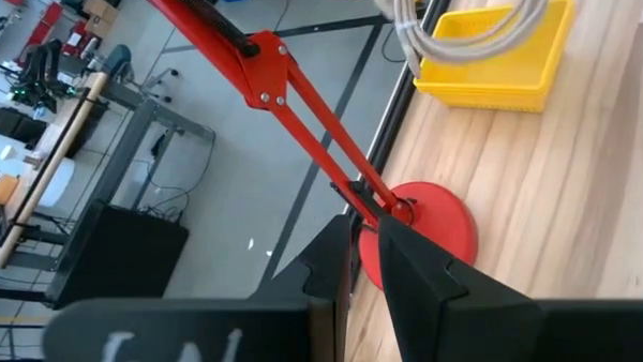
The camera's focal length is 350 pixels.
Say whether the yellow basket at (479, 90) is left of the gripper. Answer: no
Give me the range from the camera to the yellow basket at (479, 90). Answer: about 39 cm
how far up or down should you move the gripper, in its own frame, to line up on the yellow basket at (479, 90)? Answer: up 1 cm
